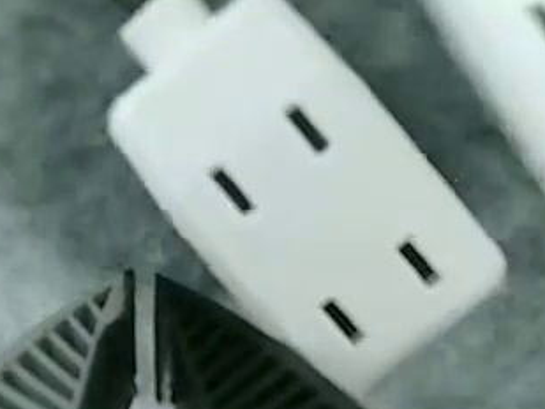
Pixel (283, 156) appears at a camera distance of 9.9 centimetres.
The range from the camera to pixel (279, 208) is 10.0 centimetres.
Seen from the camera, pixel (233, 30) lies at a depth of 9.7 centimetres.
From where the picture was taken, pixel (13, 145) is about 12.0 centimetres away.
